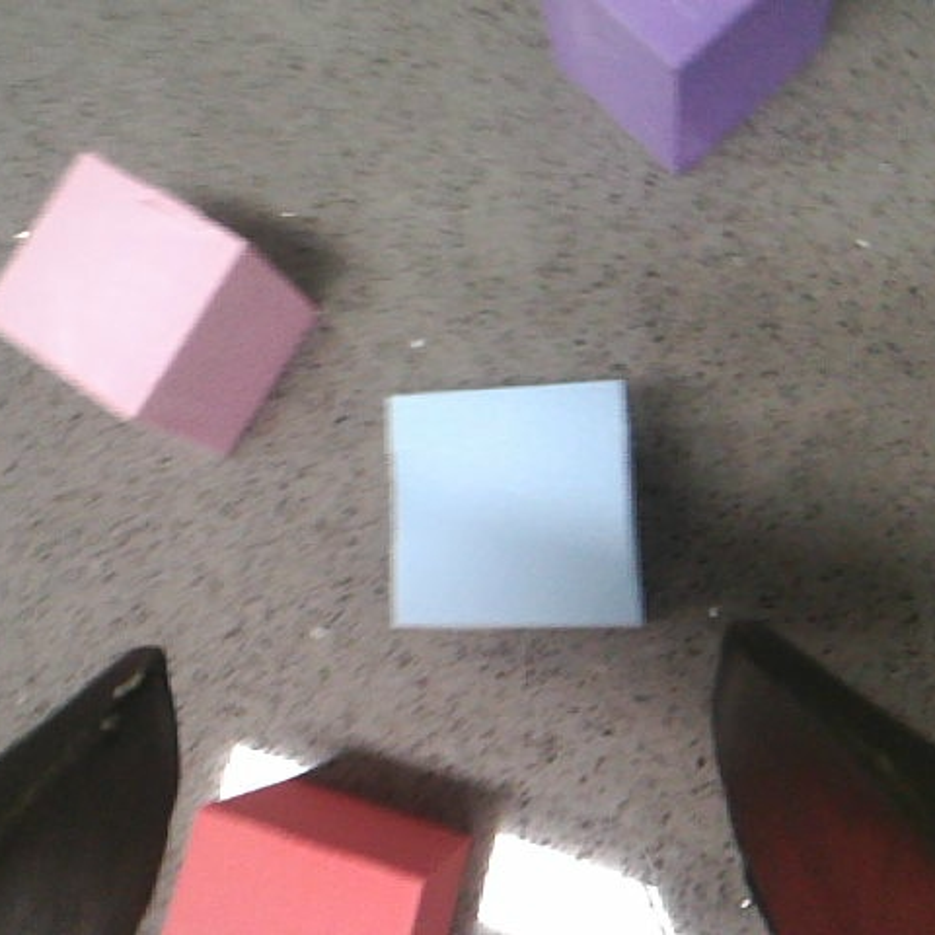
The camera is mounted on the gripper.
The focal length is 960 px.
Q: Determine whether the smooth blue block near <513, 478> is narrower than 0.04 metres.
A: No
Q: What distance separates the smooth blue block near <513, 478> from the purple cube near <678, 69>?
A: That's roughly 0.114 metres.
